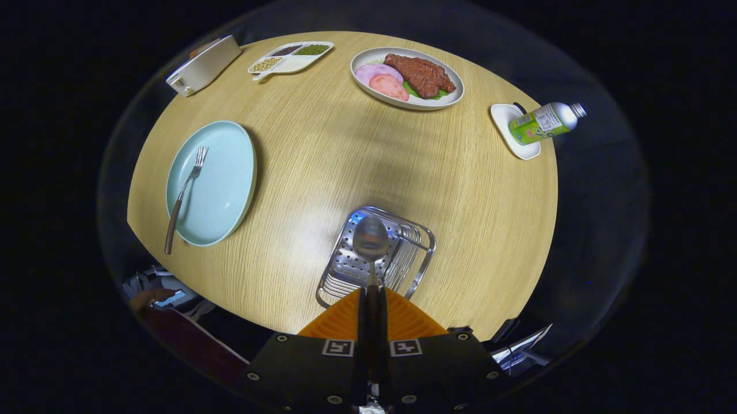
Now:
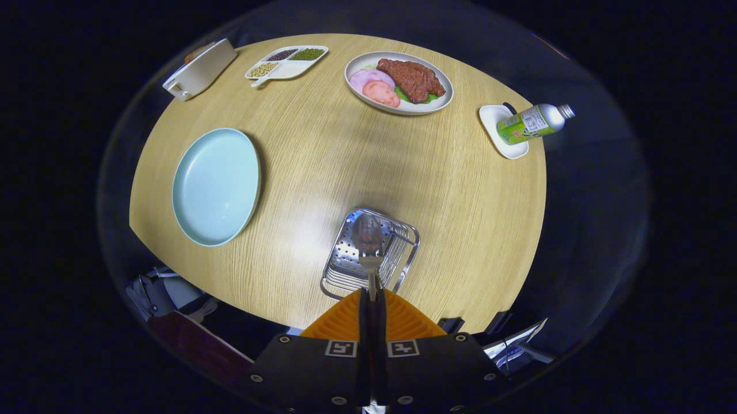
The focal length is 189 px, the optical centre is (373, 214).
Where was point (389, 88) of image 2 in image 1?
[397, 83]
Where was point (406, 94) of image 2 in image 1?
[415, 88]
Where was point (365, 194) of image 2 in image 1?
[370, 192]
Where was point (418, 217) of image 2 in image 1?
[429, 220]
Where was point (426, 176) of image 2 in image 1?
[438, 175]
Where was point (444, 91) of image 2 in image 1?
[455, 87]
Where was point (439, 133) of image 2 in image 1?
[450, 130]
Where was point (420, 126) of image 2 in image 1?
[430, 122]
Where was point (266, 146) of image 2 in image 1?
[265, 139]
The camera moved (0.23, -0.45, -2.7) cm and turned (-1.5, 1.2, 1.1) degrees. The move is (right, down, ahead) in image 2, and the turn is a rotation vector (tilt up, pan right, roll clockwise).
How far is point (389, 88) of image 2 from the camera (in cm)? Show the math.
In image 1: (397, 83)
Lens distortion: too large to triangulate
Depth ≈ 25.0 cm
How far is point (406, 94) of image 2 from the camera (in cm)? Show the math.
In image 1: (415, 88)
Lens distortion: too large to triangulate
Depth ≈ 25.5 cm
